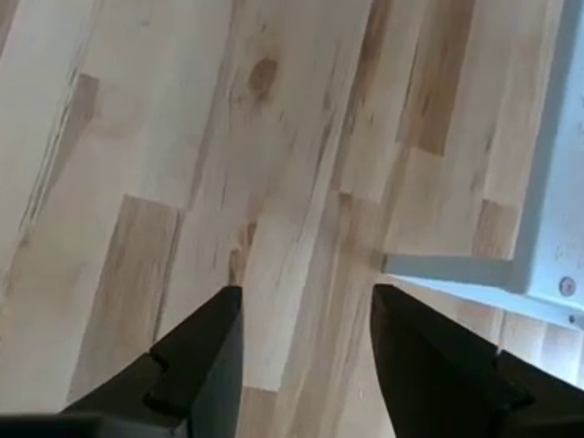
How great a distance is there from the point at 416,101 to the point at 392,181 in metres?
0.07

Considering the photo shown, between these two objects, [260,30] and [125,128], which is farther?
[260,30]

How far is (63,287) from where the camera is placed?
0.30 m

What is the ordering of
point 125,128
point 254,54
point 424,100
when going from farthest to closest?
point 424,100 > point 254,54 > point 125,128

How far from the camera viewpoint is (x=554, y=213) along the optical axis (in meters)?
0.26

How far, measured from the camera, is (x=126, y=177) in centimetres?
31.2

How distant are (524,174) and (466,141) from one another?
0.06m

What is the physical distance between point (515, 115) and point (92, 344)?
36.6 centimetres

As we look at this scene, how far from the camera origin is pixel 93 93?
30.6 cm

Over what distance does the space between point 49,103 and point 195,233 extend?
11.8 cm

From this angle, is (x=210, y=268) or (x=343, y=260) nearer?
(x=210, y=268)

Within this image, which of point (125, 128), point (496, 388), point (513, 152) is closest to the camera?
point (496, 388)

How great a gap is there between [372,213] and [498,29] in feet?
0.63

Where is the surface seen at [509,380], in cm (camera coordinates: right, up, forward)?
(2.8, -2.1, 6.7)

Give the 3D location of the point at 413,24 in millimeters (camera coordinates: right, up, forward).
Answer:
(92, 148, 395)

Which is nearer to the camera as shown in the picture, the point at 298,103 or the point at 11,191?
the point at 11,191

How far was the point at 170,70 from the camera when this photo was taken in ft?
1.06

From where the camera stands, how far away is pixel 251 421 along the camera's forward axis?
338 mm

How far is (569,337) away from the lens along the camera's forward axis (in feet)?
1.46

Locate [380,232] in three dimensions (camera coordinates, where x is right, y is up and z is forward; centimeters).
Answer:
(6.4, -1.0, 37.9)

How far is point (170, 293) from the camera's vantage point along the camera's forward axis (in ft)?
1.05

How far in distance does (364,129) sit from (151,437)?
1.141ft

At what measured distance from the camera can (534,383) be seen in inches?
2.59
